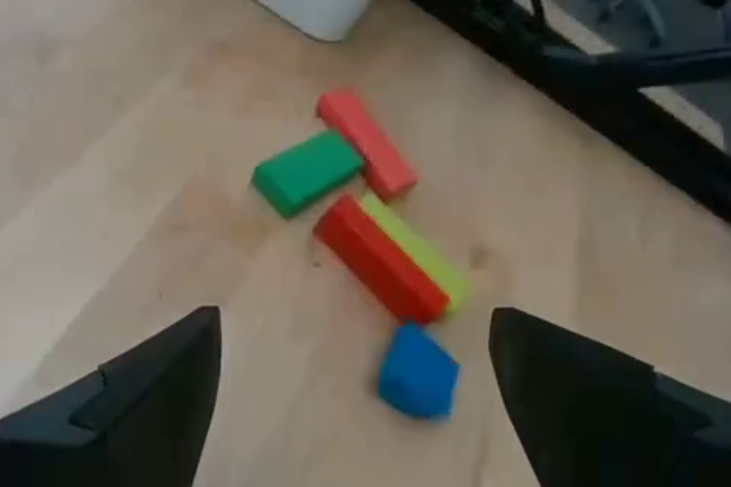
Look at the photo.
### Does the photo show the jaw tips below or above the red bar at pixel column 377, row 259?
In the photo, the jaw tips are below the red bar at pixel column 377, row 259.

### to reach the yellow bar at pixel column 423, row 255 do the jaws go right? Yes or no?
yes

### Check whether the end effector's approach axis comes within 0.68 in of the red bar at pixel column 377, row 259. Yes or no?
no

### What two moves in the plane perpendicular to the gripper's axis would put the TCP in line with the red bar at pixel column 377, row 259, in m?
The sideways and vertical offset from the gripper's axis to the red bar at pixel column 377, row 259 is 0.024 m to the right and 0.033 m down.

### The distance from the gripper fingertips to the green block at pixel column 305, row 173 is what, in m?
It's 0.168 m.

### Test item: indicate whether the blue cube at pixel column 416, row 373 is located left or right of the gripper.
From what I can see, right.

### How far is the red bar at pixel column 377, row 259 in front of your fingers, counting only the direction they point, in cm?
It's 13.5 cm.

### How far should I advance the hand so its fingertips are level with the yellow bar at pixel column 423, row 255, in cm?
Approximately 15.2 cm.

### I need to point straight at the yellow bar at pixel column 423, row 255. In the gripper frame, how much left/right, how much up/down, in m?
Shift 0.050 m to the right and 0.037 m down.

